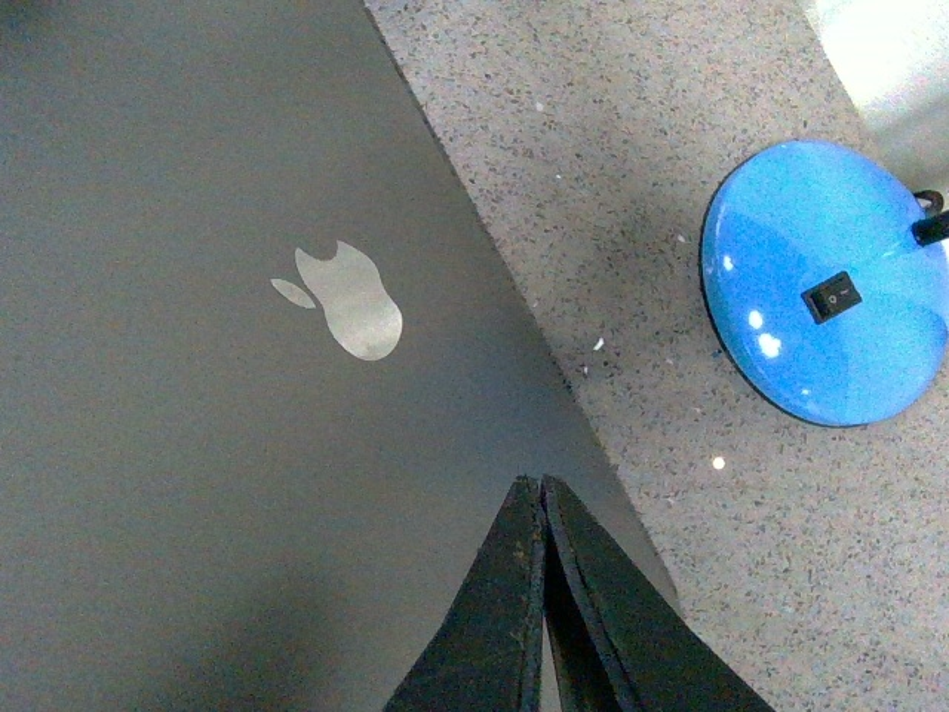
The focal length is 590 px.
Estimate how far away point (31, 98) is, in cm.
19.7
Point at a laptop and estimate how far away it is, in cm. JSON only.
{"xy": [282, 389], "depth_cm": 20.4}
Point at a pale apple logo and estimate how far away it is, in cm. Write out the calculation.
Pixel: (364, 318)
Endpoints: (296, 250), (398, 339)
Size in the image = sqrt((398 - 296)**2 + (339 - 250)**2) = 135 px
Physical size ~ 4.9 cm
Distance = focal length * physical size / size in the image = 590 * 4.9 / 135 = 21.4 cm
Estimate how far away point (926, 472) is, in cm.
28.7
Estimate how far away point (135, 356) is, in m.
0.19
